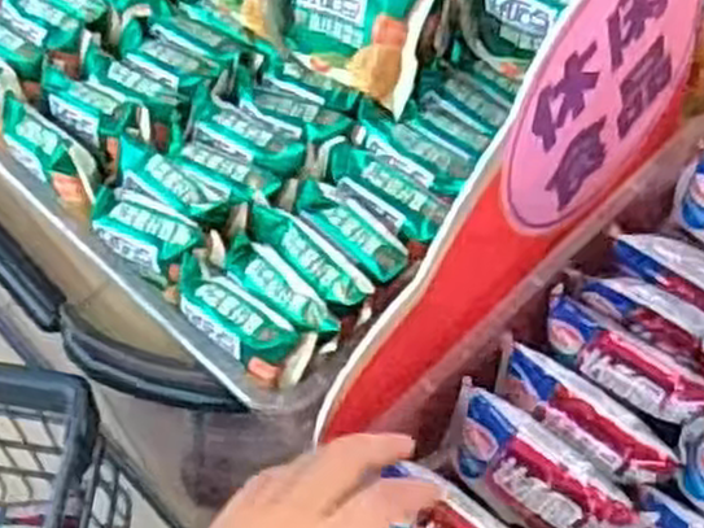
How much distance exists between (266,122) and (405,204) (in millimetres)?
84

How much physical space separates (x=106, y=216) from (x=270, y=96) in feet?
0.340

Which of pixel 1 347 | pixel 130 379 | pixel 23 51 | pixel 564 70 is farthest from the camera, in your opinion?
pixel 1 347

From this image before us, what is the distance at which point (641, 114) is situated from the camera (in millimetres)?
525

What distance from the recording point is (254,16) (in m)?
0.515

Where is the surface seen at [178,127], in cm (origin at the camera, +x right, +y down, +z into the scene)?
(-8.6, -6.8, 50.4)

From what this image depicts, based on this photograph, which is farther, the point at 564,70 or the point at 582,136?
the point at 582,136

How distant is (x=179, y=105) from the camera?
511mm

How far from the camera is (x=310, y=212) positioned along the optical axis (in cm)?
47.7

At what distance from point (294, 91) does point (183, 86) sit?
0.188ft

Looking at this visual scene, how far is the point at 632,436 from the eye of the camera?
0.485m

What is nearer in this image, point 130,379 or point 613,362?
point 613,362

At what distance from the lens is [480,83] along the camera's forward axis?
513mm

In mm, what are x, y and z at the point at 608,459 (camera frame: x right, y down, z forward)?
(121, 92, 483)

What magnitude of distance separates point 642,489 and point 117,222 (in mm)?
275

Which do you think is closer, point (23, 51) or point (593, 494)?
point (593, 494)

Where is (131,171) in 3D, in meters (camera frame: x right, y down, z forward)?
(-0.107, -0.045, 0.493)

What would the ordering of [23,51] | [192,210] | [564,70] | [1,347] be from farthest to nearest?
[1,347]
[23,51]
[192,210]
[564,70]

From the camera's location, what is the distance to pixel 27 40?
53.5 cm

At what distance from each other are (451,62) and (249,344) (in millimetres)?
185

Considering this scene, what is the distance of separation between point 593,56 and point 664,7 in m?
0.057

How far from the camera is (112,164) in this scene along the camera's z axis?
19.77 inches

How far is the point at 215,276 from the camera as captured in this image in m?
0.464
